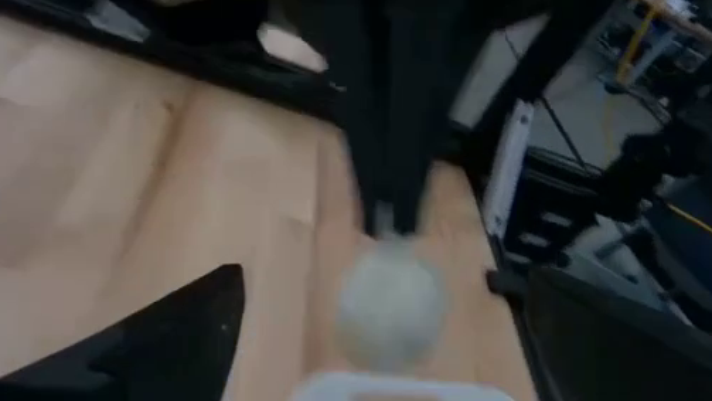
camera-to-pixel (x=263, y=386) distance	28.4 cm
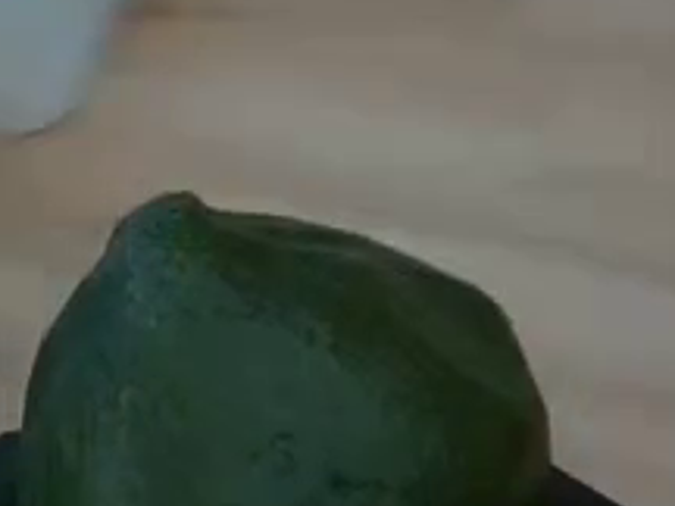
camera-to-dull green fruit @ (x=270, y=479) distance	7.4 cm
